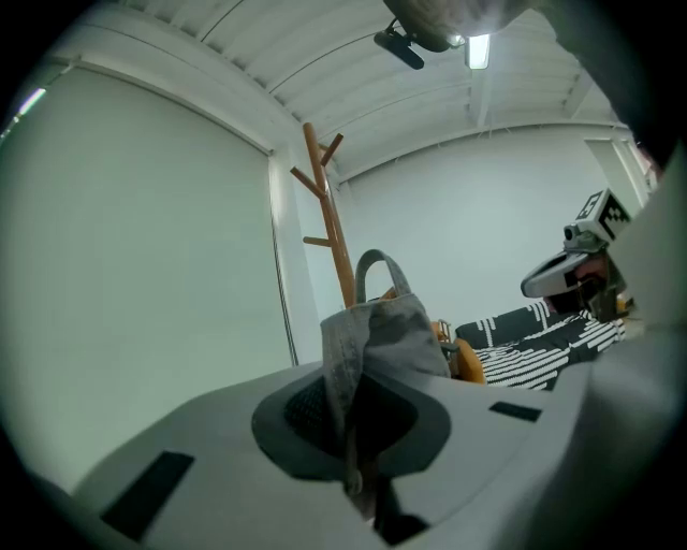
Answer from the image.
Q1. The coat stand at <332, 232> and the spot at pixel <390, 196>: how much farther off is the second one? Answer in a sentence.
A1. From the viewpoint, the spot at pixel <390, 196> is farther than the coat stand at <332, 232> by approximately 1.68 m.

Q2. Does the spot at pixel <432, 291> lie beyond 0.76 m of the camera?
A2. yes

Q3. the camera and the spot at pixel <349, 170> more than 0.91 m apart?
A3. yes

